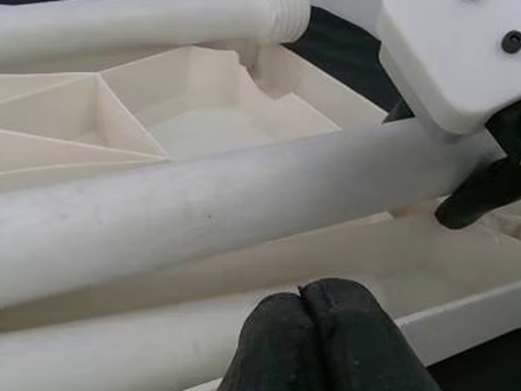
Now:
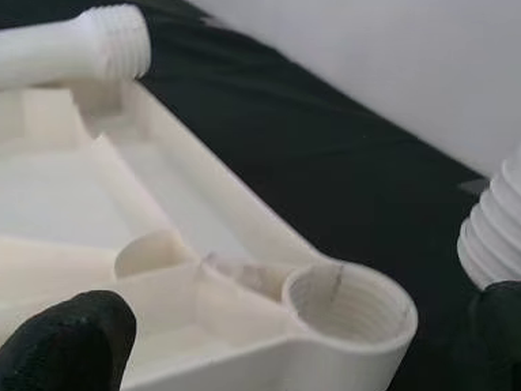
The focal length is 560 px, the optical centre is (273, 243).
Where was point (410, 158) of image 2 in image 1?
hidden
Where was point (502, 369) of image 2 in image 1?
on the gripper
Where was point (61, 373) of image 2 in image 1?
on the gripper
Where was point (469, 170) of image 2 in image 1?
out of view
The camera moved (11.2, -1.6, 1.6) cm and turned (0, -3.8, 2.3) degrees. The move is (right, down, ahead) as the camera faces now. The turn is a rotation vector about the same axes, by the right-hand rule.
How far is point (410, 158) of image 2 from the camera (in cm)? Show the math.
In image 1: hidden, so can't triangulate
Estimated depth ~ 53.5 cm
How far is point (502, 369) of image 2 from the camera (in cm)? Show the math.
In image 1: it moves with the camera, so can't triangulate
Estimated depth ~ 8.9 cm
